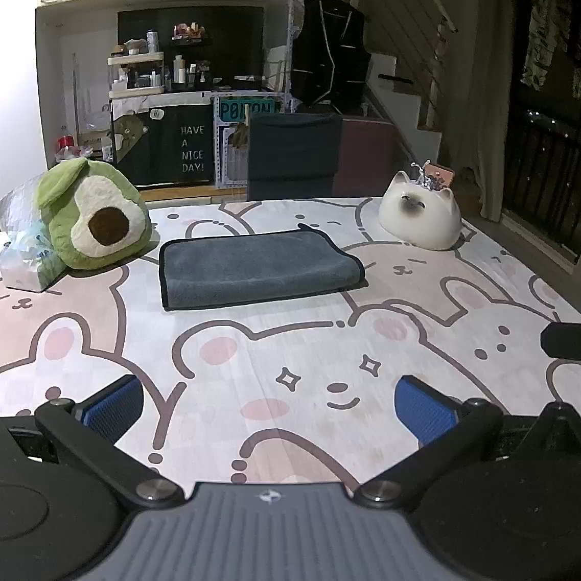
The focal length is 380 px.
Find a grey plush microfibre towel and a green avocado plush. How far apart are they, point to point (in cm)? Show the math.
Grey plush microfibre towel: pixel (254, 267), depth ~ 58.3 cm
Green avocado plush: pixel (94, 220), depth ~ 54.9 cm
Difference in the image plane ~ 26.3 cm
Depth difference = 58.3 - 54.9 = 3.4 cm
Straight-line distance = sqrt(difference in the image plane**2 + depth difference**2) = sqrt(26.3**2 + 3.4**2) = 26.5 cm
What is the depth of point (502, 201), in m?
2.717
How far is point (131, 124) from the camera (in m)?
2.003
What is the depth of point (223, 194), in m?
2.293
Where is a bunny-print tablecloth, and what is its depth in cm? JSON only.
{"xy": [218, 351], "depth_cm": 45.0}
